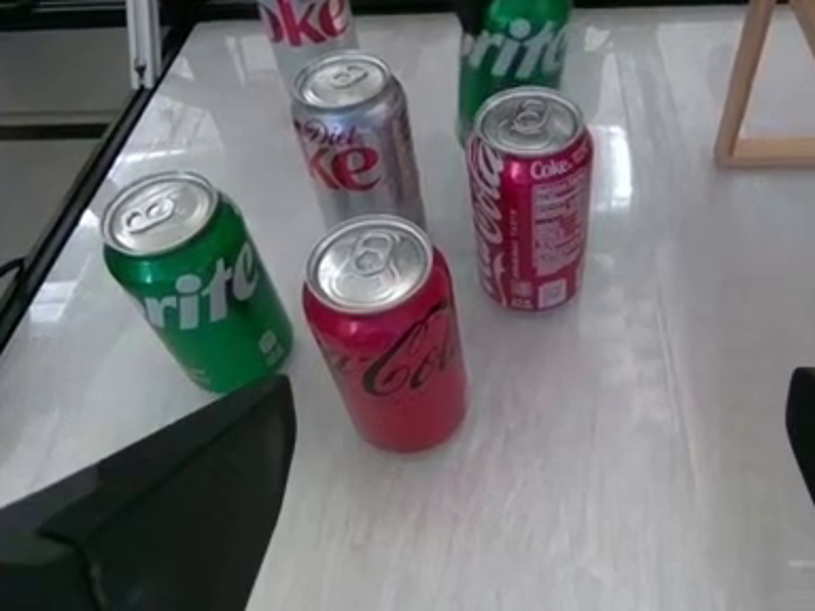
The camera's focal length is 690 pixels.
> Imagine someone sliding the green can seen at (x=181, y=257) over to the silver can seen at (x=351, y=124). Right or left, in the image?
right
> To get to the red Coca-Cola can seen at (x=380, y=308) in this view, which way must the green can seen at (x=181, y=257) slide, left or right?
right
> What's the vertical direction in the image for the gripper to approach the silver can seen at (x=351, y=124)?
up
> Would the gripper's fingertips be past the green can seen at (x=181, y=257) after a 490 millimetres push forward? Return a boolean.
true
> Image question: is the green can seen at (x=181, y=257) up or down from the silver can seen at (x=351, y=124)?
down
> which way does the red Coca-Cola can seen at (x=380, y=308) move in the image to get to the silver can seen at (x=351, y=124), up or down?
up
